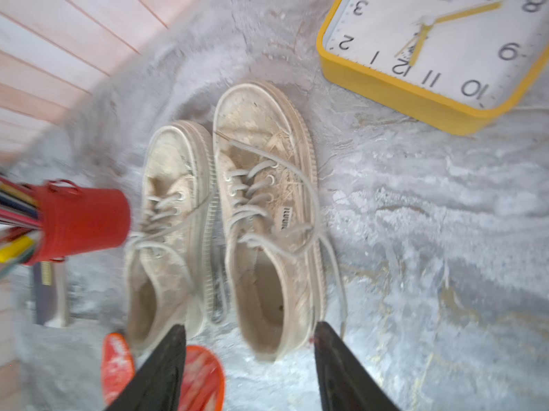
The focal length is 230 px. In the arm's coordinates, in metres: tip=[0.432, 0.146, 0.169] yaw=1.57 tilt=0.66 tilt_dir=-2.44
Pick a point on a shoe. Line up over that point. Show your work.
Shoe: at (263, 147)
Going straight down, the gripper lands at: (313, 271)
Offset right in the picture ≈ -0.045 m
Offset up in the picture ≈ 0.103 m
Picture right, in the arm's axes = (cos(yaw), sin(yaw)) = (cos(1.57), sin(1.57)) = (0.001, 1.000)
Picture up, in the arm's axes = (-sin(yaw), cos(yaw)) = (-1.000, 0.001)
Move = offset right × picture right + offset up × picture up = -0.045 × (0.001, 1.000) + 0.103 × (-1.000, 0.001) = (-0.103, -0.045) m
Goal = tip + move = (0.432, 0.146) + (-0.103, -0.045) = (0.329, 0.101) m
Distance to move = √((-0.103)² + (-0.045)²) = 0.112 m
Lined up to begin with (within 0.02 m)? 0.112 ≥ 0.02, so no
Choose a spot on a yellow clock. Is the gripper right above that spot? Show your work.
Yellow clock: at (448, 61)
Going straight down, the gripper lands at: (313, 271)
Offset right in the picture ≈ 0.095 m
Offset up in the picture ≈ 0.149 m
Picture right, in the arm's axes = (cos(yaw), sin(yaw)) = (cos(1.57), sin(1.57)) = (0.001, 1.000)
Picture up, in the arm's axes = (-sin(yaw), cos(yaw)) = (-1.000, 0.001)
Move = offset right × picture right + offset up × picture up = 0.095 × (0.001, 1.000) + 0.149 × (-1.000, 0.001) = (-0.149, 0.095) m
Goal = tip + move = (0.432, 0.146) + (-0.149, 0.095) = (0.283, 0.241) m
Distance to move = √((-0.149)² + 0.095²) = 0.177 m
Lined up (within 0.02 m)? 0.177 ≥ 0.02, so no
